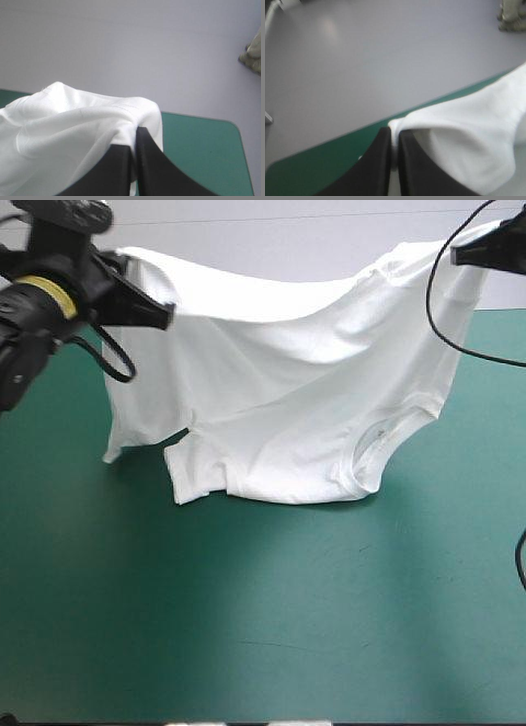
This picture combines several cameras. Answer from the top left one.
Give me the range from the camera to point (x=211, y=123). No need to be exact. Don't use digits.
=> fifty-seven centimetres
Give me the range from the camera to point (x=210, y=61). No need to be exact. Don't use digits.
=> seventy-two centimetres
Give me the range from the camera to point (x=169, y=183). No need to be exact. Don't use digits.
=> seven centimetres
Give me the range from the camera to point (x=205, y=179). No need to be exact. Don't use digits.
=> forty-eight centimetres
